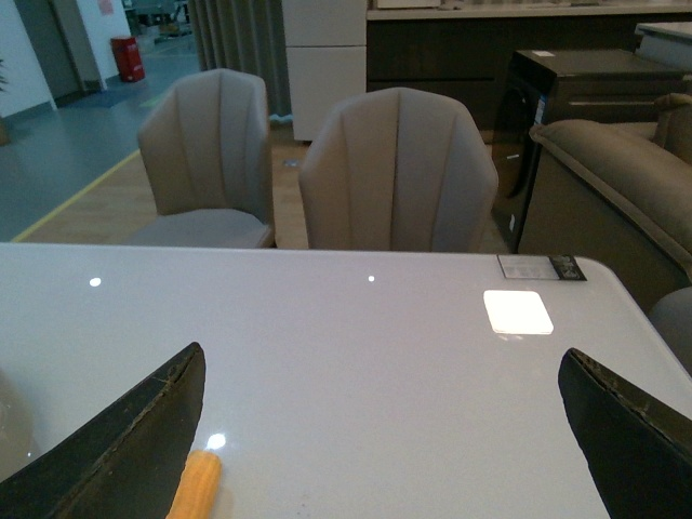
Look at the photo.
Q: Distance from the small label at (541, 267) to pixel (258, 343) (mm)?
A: 519 mm
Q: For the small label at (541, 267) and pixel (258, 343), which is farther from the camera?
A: the small label at (541, 267)
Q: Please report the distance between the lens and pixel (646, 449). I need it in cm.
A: 7 cm
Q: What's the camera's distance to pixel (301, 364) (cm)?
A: 58 cm
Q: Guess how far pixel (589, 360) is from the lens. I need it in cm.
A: 9 cm
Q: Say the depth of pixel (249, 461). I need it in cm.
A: 46 cm
